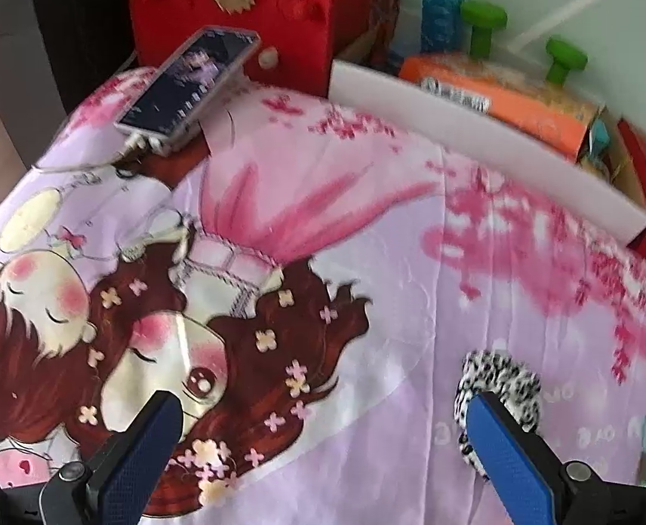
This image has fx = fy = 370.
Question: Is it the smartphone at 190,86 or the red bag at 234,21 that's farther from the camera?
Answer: The red bag is further away.

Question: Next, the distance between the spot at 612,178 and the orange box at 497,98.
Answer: They're about 243 millimeters apart.

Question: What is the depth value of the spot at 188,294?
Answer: About 227 millimeters from the camera.

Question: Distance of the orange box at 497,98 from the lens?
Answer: The orange box at 497,98 sits about 347 millimeters away.

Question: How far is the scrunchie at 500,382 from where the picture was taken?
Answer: 189 millimeters from the camera.

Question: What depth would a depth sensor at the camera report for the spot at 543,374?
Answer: It's roughly 228 millimeters from the lens.

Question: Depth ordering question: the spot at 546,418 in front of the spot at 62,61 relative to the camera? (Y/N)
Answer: Y

